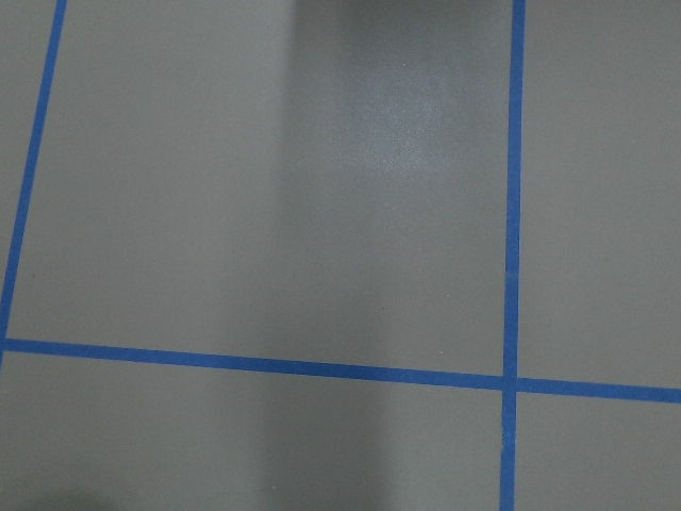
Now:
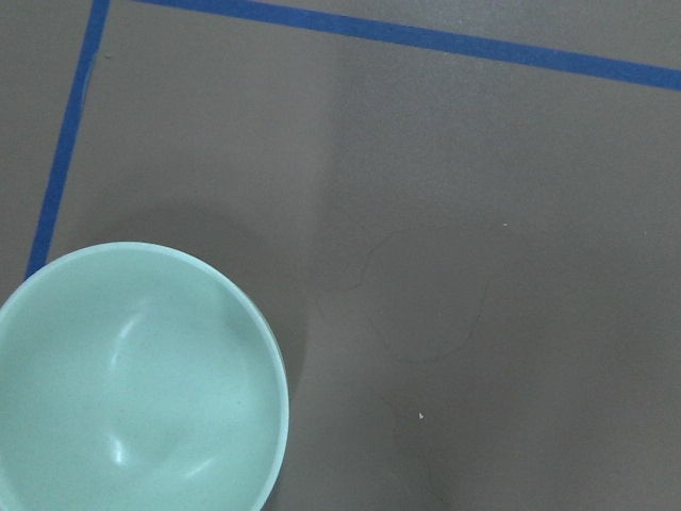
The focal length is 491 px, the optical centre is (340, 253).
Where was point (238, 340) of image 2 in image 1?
out of view
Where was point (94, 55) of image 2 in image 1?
out of view
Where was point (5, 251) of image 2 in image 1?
out of view
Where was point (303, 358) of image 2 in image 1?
out of view
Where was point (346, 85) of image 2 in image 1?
[162, 398]
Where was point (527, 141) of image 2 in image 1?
[283, 425]
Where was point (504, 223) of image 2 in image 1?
[274, 485]
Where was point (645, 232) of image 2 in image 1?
[366, 480]
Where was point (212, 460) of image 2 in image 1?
out of view
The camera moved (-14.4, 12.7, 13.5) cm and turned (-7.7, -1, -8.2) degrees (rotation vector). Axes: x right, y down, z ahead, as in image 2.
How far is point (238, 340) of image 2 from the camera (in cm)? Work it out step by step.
Same point in image 1: out of view, so can't triangulate
Depth by eye ≈ 23.9 cm
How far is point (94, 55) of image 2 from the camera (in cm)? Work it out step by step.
Same point in image 1: out of view, so can't triangulate
Depth by eye ≈ 26.8 cm
